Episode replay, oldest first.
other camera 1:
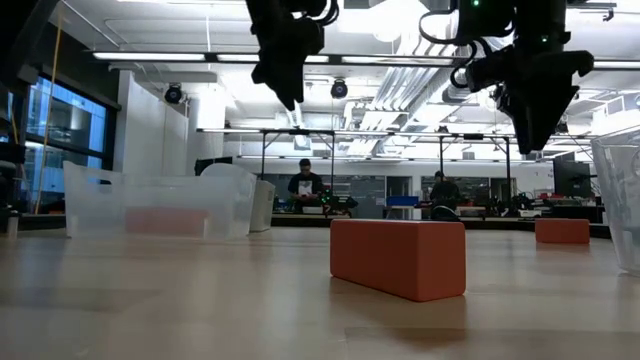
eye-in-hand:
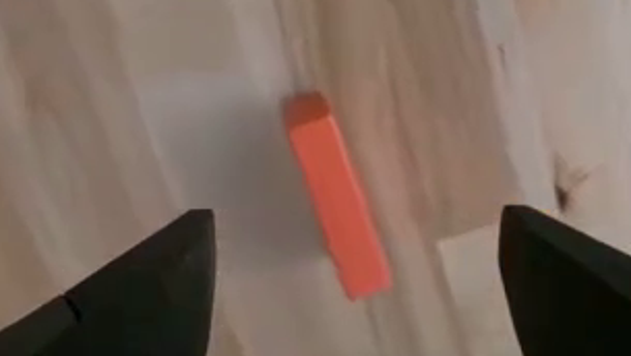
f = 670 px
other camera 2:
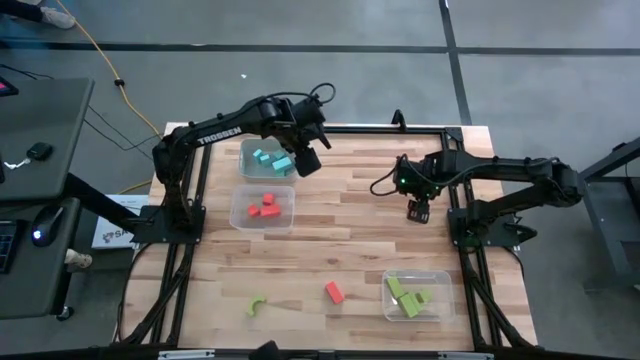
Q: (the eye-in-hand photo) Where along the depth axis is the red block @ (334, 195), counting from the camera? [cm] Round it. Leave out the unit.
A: 21
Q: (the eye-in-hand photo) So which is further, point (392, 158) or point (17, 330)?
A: point (392, 158)
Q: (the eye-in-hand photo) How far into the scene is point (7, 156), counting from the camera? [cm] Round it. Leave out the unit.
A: 22
